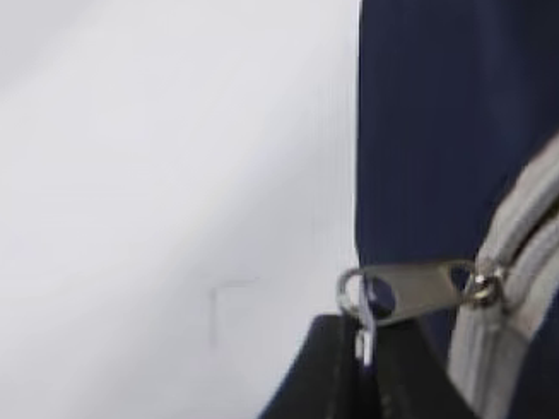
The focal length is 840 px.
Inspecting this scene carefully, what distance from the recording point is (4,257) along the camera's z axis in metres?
0.458

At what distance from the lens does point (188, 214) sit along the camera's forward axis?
0.439m

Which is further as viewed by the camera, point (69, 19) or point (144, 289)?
point (69, 19)

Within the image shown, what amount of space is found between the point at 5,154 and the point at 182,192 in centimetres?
13.0

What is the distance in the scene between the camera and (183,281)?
1.340 feet

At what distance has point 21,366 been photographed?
0.404 m

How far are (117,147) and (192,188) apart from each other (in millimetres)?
67

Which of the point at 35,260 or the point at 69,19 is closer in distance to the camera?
the point at 35,260

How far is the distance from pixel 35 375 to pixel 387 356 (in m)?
0.328

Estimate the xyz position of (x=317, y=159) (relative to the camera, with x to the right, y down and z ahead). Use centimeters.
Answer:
(2.0, -2.6, 43.8)

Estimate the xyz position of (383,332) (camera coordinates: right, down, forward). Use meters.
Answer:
(0.013, 0.016, 0.107)

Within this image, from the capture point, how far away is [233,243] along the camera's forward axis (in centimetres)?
41.6

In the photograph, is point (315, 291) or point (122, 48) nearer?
point (315, 291)

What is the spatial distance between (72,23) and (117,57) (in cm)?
6.6

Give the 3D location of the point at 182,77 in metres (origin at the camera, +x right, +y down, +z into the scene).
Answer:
(-0.059, -0.081, 0.522)

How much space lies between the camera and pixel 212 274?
40.6 centimetres

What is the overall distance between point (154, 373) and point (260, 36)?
0.239m

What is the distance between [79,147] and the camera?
1.649 ft

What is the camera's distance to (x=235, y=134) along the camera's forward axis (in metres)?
0.471

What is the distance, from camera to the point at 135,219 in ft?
1.467

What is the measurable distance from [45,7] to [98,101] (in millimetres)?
139
